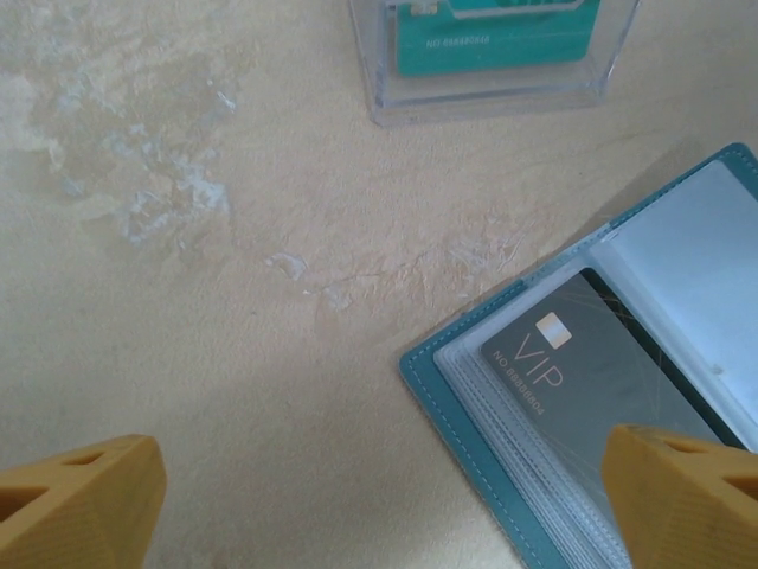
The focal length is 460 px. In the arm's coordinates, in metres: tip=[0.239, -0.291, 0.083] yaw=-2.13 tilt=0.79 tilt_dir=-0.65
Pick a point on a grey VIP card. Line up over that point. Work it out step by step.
Grey VIP card: pixel (570, 360)
Spot straight below the gripper: (359, 446)
Offset right in the picture ≈ 0.071 m
Offset up in the picture ≈ 0.028 m
Picture right, in the arm's axes = (cos(yaw), sin(yaw)) = (cos(-2.13), sin(-2.13)) = (-0.531, -0.848)
Picture up, in the arm's axes = (-sin(yaw), cos(yaw)) = (0.848, -0.531)
Move = offset right × picture right + offset up × picture up = 0.071 × (-0.531, -0.848) + 0.028 × (0.848, -0.531) = (-0.014, -0.075) m
Target = tip + move = (0.239, -0.291) + (-0.014, -0.075) = (0.225, -0.366) m
Distance to move = √((-0.014)² + (-0.075)²) = 0.076 m
Lined up before the move (within 0.02 m)? 0.076 ≥ 0.02, so no
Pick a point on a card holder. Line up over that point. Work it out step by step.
Card holder: pixel (527, 459)
Spot straight below the gripper: (359, 446)
Offset right in the picture ≈ 0.055 m
Offset up in the picture ≈ -0.005 m
Picture right, in the arm's axes = (cos(yaw), sin(yaw)) = (cos(-2.13), sin(-2.13)) = (-0.531, -0.848)
Picture up, in the arm's axes = (-sin(yaw), cos(yaw)) = (0.848, -0.531)
Move = offset right × picture right + offset up × picture up = 0.055 × (-0.531, -0.848) + (-0.005) × (0.848, -0.531) = (-0.033, -0.044) m
Target = tip + move = (0.239, -0.291) + (-0.033, -0.044) = (0.206, -0.335) m
Distance to move = √((-0.033)² + (-0.044)²) = 0.055 m
Lined up before the move (within 0.02 m)? 0.055 ≥ 0.02, so no
